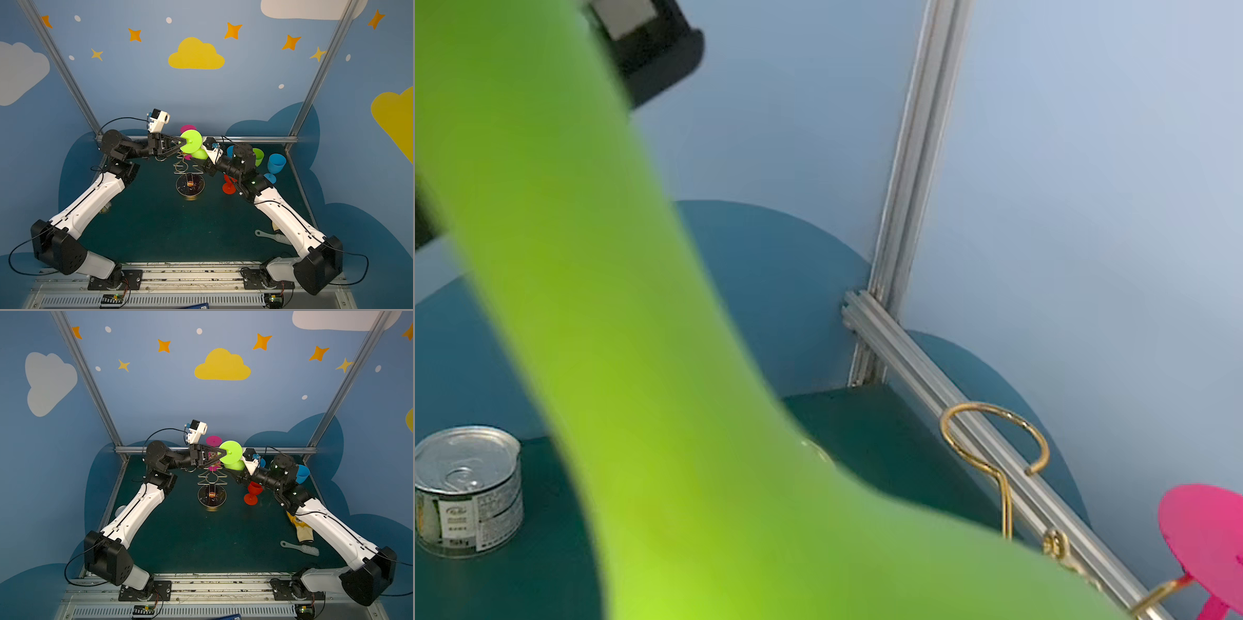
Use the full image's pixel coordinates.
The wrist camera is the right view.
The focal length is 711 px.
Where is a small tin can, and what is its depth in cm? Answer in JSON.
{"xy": [463, 490], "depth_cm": 52.3}
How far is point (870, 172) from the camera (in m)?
0.801
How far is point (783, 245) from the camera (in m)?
0.784
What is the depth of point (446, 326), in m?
0.645
